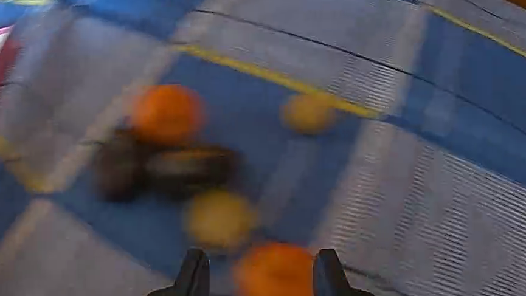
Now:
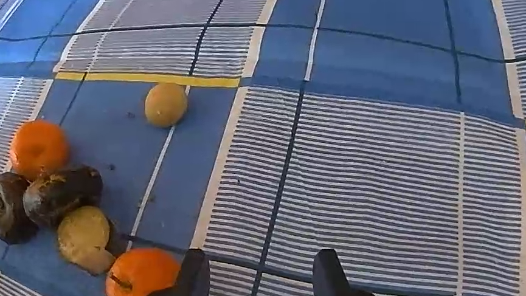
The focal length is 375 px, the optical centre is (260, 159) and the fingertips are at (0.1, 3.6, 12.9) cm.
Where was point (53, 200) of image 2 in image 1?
[192, 174]
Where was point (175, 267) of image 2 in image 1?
[308, 267]
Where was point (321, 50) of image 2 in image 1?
[443, 109]
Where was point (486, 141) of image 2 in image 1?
out of view
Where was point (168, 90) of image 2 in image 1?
[311, 102]
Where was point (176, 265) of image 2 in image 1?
[309, 266]
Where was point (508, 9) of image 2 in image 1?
out of view
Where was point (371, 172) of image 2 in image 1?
[469, 223]
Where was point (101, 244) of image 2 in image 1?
[235, 229]
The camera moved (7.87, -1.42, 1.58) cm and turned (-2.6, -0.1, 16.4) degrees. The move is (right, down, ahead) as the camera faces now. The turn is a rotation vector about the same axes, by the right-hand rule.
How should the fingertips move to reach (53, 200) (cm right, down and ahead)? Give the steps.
Same point in image 1: (192, 174)
Lens distortion: too large to triangulate
Depth by eye ≈ 17.4 cm
Right of the camera ≈ -10.9 cm
Down from the camera ≈ 2.1 cm
From the fingertips = (right, down, depth) - fingertips = (-10.9, 2.1, 17.4) - (0.1, 3.6, 12.9) = (-11.0, -1.5, 4.5) cm
Would closing now pinch that exact spot? no
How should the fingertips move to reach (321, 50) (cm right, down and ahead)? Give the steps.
Same point in image 1: (443, 109)
Lens distortion: too large to triangulate
Depth by eye ≈ 23.1 cm
Right of the camera ≈ 4.0 cm
Down from the camera ≈ -7.0 cm
From the fingertips = (right, down, depth) - fingertips = (4.0, -7.0, 23.1) - (0.1, 3.6, 12.9) = (3.9, -10.6, 10.2) cm
Would closing now pinch that exact spot? no
